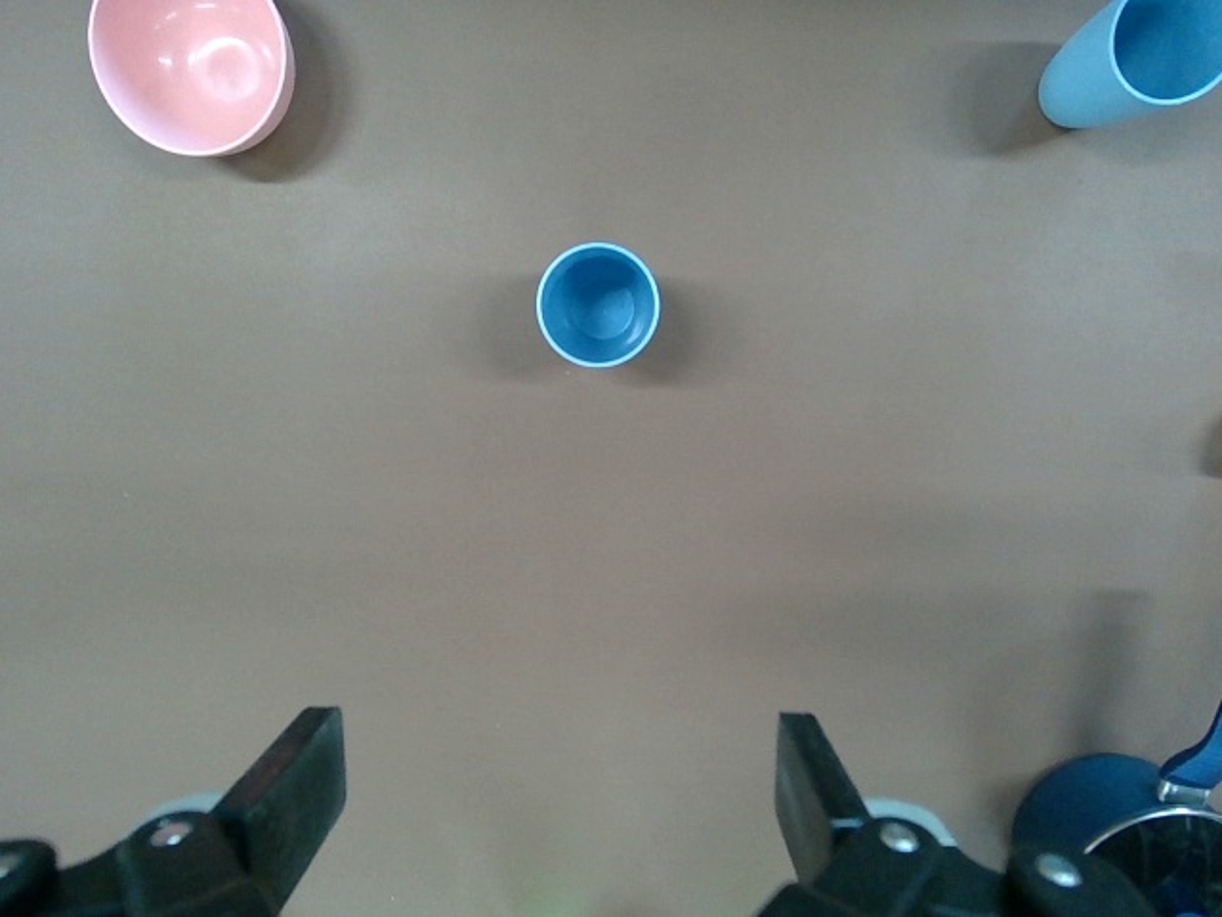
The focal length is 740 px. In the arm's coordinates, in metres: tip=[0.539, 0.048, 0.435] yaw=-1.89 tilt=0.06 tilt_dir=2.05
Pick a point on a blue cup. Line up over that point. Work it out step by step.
Blue cup: at (600, 300)
Where the gripper would land: (619, 450)
Error right in the picture: about -0.013 m
Error up in the picture: about 0.118 m
Picture right, in the arm's axes = (cos(yaw), sin(yaw)) = (cos(-1.89), sin(-1.89)) = (-0.314, -0.949)
Picture up, in the arm's axes = (-sin(yaw), cos(yaw)) = (0.949, -0.314)
Move = error right * picture right + error up * picture up = -0.013 * (-0.314, -0.949) + 0.118 * (0.949, -0.314) = (0.116, -0.025) m
New position = tip + move = (0.539, 0.048) + (0.116, -0.025) = (0.655, 0.023) m
Length of the move = sqrt(0.116^2 + (-0.025)^2) = 0.119 m
Lined up already (within 0.02 m)? 0.119 >= 0.02, so no
